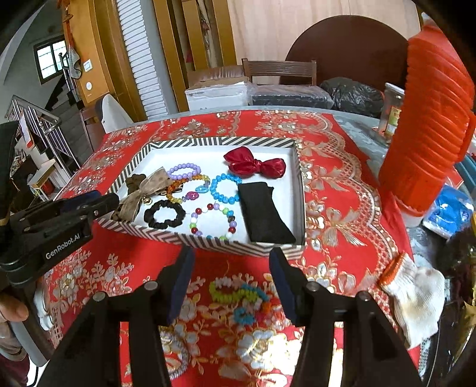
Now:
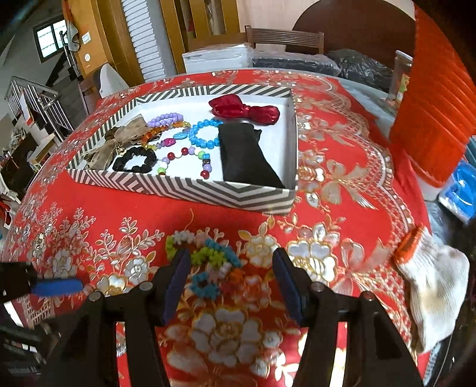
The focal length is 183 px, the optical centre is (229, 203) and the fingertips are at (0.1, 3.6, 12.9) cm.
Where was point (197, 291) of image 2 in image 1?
[238, 320]
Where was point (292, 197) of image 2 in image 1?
[302, 250]
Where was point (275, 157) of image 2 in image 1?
[285, 210]
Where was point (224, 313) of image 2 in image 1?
[259, 333]
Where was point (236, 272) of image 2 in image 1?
[266, 304]
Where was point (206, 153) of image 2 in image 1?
[230, 210]
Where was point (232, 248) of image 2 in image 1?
[260, 287]
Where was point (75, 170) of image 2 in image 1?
[104, 219]
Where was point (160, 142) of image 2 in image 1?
[185, 196]
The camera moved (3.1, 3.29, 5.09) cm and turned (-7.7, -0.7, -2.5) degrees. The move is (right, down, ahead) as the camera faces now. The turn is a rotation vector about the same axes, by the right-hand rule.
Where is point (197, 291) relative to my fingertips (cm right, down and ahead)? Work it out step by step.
Match in image 1: (238, 320)
Lens distortion: too large to triangulate
Depth ≈ 12.2 cm
Right of the camera ≈ -2.4 cm
Down from the camera ≈ 6.5 cm
Offset = (right, down, depth) − fingertips = (-2.4, 6.5, 12.2) − (0.1, 3.6, 12.9) = (-2.5, 2.9, -0.7) cm
Between the fingers? no
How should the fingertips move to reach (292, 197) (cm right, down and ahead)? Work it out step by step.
Match in image 1: (302, 250)
Lens distortion: too large to triangulate
Depth ≈ 13.1 cm
Right of the camera ≈ 4.7 cm
Down from the camera ≈ -0.4 cm
Offset = (right, down, depth) − fingertips = (4.7, -0.4, 13.1) − (0.1, 3.6, 12.9) = (4.6, -4.0, 0.2) cm
Between the fingers? no
